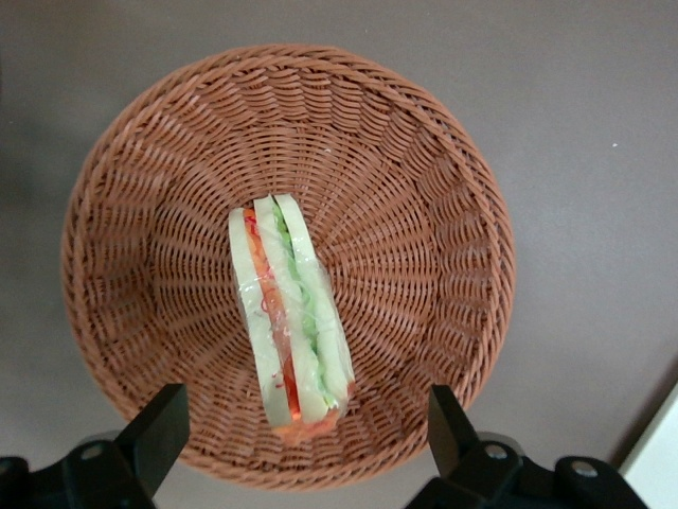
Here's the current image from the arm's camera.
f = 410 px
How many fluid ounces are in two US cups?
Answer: 16 fluid ounces
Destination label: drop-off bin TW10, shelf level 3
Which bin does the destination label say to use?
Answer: The label says to use bin TW10.
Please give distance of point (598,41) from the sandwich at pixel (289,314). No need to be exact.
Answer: 0.29 meters.
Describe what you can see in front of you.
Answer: I'm looking down at a round wicker basket on a plain grey surface, with a sandwich in clear wrapping inside it. Two black gripper fingers show at the bottom of the view, and a pale object is partly visible in the lower right corner.
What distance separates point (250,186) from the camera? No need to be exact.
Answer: 0.29 meters.
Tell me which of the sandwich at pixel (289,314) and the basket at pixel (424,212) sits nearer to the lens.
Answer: The sandwich.
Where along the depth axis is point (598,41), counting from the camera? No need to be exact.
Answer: 0.29 meters.
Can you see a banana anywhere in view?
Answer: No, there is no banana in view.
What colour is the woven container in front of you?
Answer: It is a reddish brown.
